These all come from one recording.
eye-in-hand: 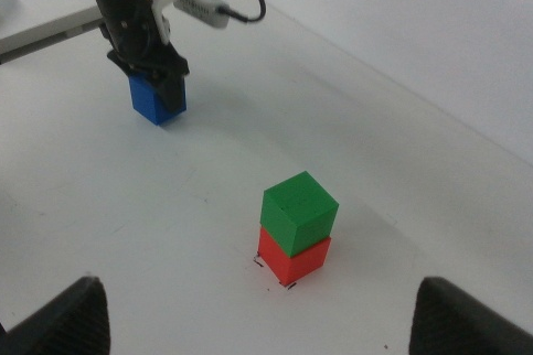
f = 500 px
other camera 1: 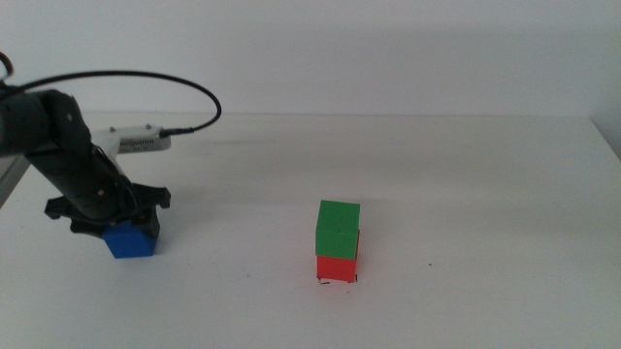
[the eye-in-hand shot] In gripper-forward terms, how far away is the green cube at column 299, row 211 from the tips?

Approximately 30.5 centimetres.

